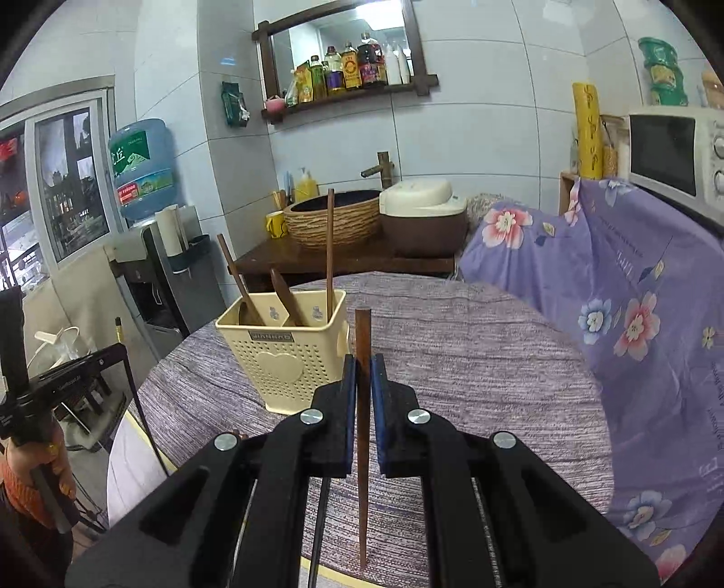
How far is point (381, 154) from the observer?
0.977m

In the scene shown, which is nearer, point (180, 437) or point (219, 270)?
point (180, 437)

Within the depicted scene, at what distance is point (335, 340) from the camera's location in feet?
0.887

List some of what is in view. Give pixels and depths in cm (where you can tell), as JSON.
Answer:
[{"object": "brown wooden chopstick", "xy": [363, 334], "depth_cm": 12.9}, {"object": "utensil holder", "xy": [284, 357], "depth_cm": 28.0}, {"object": "microwave", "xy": [679, 153]}, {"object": "rice cooker", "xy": [420, 212], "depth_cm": 65.3}, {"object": "floral purple cloth", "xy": [634, 281]}, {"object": "woven basin", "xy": [339, 215]}]

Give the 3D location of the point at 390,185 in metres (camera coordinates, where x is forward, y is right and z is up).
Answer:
(1.043, 0.110, 0.422)

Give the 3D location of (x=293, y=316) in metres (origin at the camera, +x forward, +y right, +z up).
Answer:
(0.318, -0.081, -0.029)

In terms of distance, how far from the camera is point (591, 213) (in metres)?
0.643

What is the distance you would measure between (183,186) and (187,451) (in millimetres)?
1032

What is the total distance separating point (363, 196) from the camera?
1058 mm

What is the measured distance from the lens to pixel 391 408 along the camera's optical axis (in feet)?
0.258

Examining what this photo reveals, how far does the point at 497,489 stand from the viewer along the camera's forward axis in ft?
0.154

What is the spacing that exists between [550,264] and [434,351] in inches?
17.65

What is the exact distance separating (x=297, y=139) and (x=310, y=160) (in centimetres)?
12.5

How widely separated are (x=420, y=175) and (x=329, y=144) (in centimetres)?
41.7

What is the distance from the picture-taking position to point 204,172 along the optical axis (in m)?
0.855

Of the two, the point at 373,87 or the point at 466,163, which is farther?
the point at 466,163

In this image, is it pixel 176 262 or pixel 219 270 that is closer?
pixel 176 262

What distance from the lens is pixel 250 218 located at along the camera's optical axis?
1.081 meters
